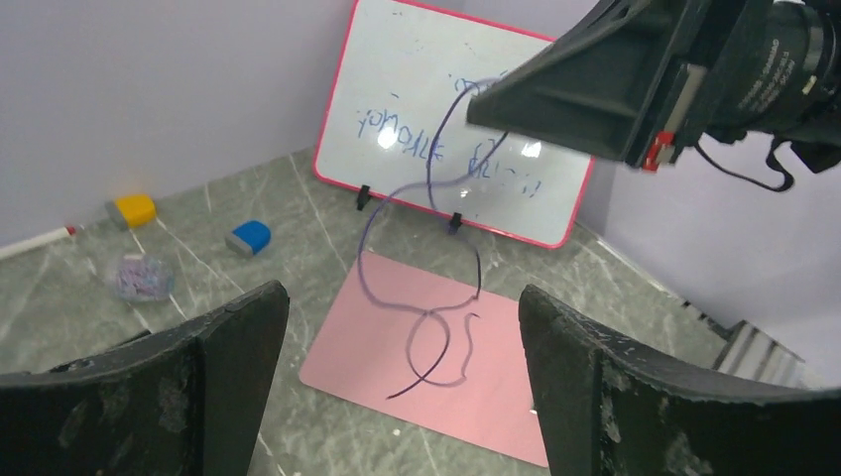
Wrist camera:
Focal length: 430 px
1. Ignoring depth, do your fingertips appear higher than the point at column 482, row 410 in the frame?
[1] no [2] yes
2
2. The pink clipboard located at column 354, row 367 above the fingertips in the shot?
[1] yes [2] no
2
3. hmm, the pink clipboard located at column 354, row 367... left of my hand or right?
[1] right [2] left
2
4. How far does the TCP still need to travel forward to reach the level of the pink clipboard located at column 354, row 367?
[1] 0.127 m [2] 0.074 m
1
